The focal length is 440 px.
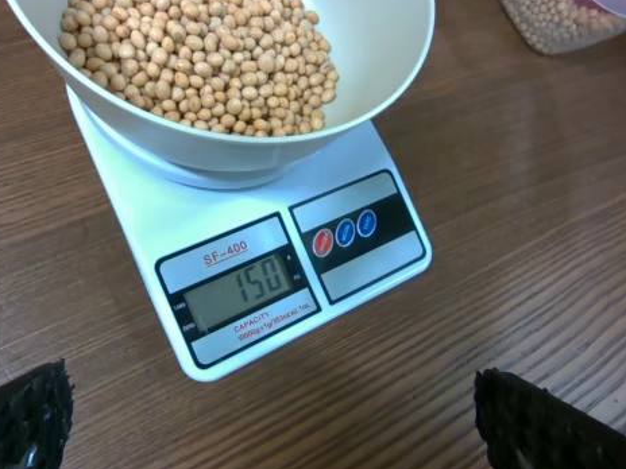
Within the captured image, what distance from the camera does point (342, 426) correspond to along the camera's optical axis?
22.8 centimetres

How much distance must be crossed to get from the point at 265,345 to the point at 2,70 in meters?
0.204

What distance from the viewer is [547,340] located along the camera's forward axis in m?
0.283

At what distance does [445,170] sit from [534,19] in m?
0.148

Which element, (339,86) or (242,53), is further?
(339,86)

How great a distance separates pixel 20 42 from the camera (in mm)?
232

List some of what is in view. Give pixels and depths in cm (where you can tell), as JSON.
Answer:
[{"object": "smooth white bowl", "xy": [383, 85]}, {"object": "small round beans", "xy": [194, 53], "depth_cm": 19.1}, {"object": "scale", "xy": [162, 213], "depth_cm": 20.6}]

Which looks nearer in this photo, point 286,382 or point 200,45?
point 200,45

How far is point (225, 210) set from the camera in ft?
0.712

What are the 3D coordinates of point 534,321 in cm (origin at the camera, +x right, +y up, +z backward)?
(13.9, -5.5, -28.4)

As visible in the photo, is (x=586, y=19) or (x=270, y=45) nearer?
(x=270, y=45)

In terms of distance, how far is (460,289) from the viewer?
27.3 centimetres

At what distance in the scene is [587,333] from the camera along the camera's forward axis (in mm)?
294

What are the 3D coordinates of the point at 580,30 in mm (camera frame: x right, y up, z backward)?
(190, 145, -322)

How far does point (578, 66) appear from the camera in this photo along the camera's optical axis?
370mm

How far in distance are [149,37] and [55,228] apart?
10.4cm

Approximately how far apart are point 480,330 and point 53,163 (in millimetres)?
260

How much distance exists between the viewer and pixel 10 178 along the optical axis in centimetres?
21.0
